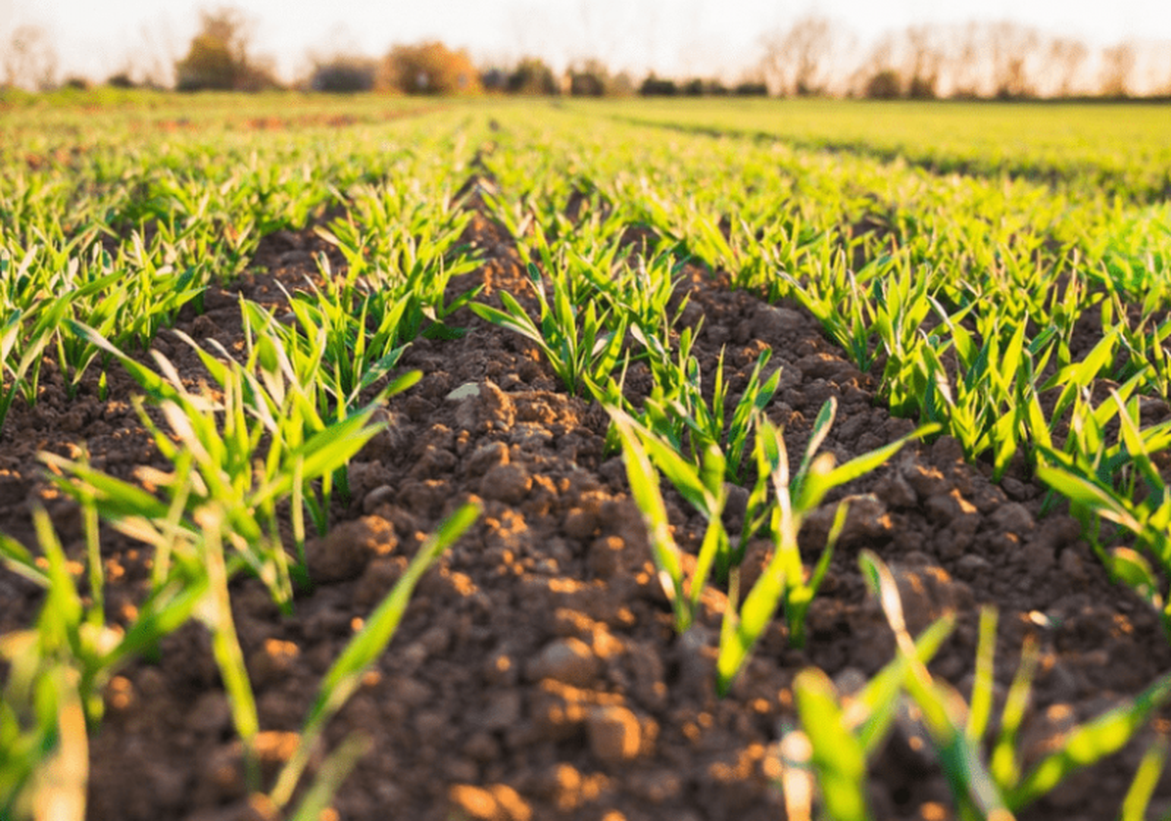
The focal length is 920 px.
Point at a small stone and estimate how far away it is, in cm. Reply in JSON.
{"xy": [349, 549], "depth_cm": 39.4}
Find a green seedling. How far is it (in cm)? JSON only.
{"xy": [786, 546], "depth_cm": 31.6}
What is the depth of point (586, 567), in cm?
39.8
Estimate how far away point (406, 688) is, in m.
0.32
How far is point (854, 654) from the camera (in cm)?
35.6
